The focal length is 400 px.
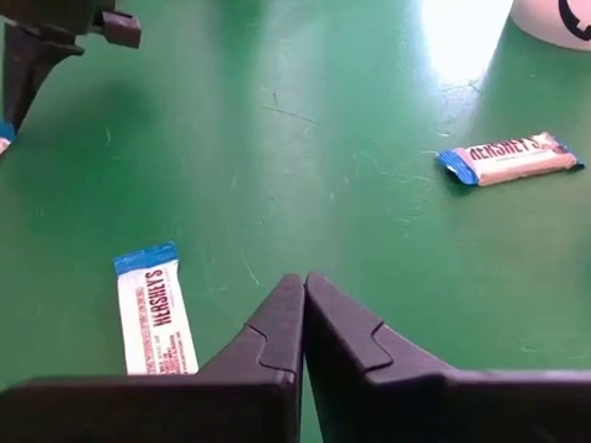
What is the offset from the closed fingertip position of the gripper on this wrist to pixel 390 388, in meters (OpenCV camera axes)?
(0.009, 0.002, -0.058)

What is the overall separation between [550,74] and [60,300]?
1.315ft

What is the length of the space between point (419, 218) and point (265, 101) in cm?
14.8

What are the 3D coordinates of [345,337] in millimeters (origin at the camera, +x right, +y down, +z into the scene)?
(8, 20, 69)

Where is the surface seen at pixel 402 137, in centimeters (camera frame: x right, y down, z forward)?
(7.5, -6.0, 28.9)

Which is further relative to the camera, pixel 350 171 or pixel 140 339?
pixel 350 171

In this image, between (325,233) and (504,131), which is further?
(504,131)

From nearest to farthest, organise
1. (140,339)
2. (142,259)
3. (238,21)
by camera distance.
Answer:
(140,339), (142,259), (238,21)

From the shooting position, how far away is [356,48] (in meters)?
0.362

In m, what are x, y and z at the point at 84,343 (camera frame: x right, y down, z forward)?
(-0.101, 0.059, 0.183)

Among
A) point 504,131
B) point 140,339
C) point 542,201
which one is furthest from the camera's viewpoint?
point 504,131

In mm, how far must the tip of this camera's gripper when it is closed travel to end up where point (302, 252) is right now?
113

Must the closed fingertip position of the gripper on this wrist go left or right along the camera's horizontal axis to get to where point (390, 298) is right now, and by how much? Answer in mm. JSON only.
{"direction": "right", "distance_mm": 45}

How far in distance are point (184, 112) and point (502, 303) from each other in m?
0.241

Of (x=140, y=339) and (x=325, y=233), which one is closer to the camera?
(x=140, y=339)

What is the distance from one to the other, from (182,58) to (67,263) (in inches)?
8.42

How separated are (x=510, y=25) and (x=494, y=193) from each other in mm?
238

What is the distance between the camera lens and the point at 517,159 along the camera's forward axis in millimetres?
266

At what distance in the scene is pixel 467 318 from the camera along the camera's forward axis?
204mm

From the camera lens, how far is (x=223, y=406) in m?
0.034

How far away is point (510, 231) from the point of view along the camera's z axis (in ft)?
0.788

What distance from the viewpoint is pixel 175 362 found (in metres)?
0.174

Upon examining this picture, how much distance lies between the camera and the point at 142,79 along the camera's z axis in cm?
32.1

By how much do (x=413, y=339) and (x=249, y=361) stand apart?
153 mm

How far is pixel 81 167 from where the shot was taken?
255 mm

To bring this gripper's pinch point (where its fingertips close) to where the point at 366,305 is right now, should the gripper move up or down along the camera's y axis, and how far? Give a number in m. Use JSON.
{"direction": "down", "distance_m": 0.024}

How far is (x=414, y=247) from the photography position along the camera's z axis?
229 millimetres
